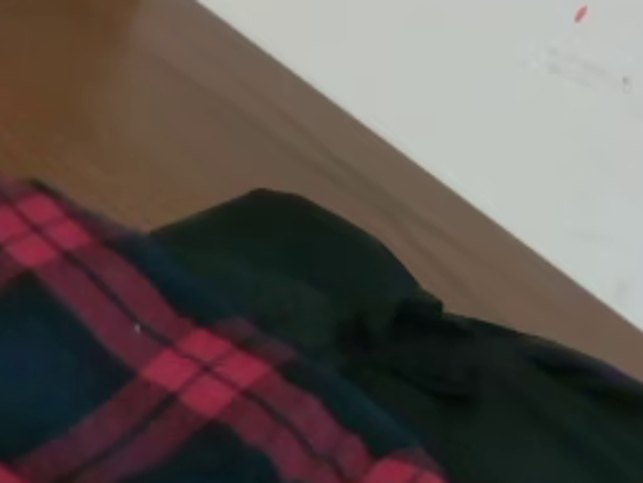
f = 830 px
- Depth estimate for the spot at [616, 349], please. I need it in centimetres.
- 55.8 centimetres
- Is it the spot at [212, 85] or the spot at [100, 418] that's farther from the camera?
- The spot at [212, 85]
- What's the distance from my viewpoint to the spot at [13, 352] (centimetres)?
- 26.5 centimetres
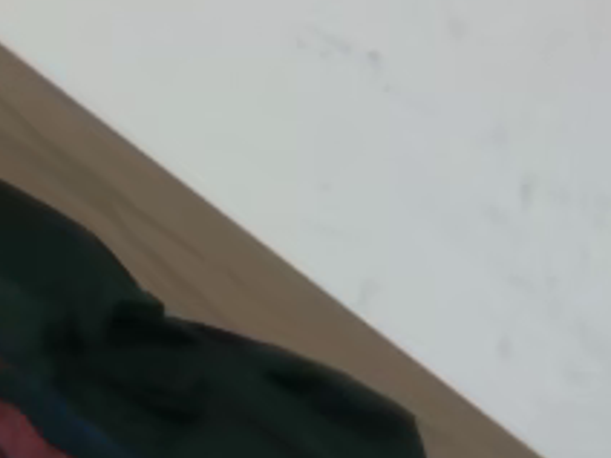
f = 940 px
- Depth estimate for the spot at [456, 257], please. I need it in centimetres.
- 62.4 centimetres
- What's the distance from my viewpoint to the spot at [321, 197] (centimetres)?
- 63.4 centimetres
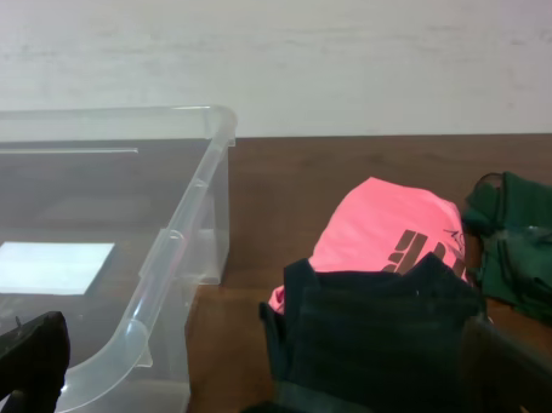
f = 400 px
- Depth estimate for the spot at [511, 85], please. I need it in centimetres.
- 55.9 centimetres
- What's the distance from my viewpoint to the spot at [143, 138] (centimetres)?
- 36.4 centimetres
